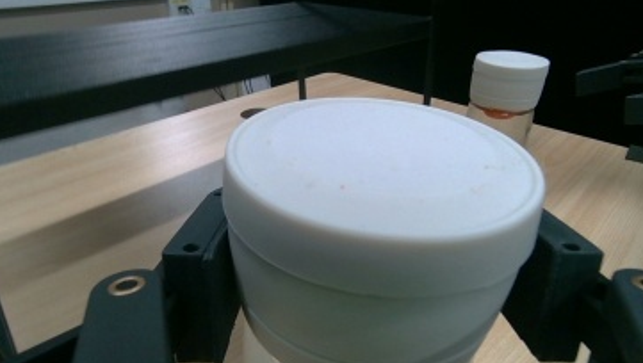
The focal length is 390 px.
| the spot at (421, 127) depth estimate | 0.08 metres |
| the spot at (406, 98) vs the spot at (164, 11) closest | the spot at (406, 98) |
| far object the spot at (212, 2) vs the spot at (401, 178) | the spot at (212, 2) |
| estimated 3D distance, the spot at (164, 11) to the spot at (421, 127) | 1.57 metres |
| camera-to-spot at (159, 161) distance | 0.44 metres |
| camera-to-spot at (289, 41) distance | 0.26 metres |
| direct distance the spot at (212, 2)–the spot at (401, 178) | 1.67 metres |
